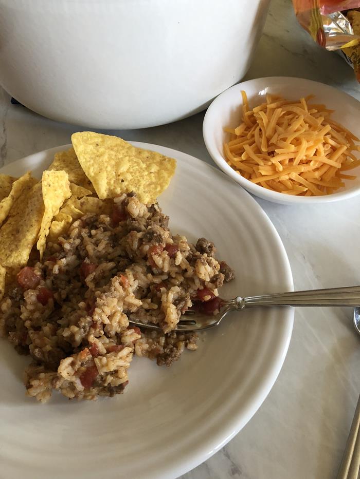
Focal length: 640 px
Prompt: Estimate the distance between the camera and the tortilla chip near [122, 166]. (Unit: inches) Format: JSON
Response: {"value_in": 15.2}

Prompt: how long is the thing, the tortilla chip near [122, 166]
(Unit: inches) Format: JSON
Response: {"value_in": 2.5}

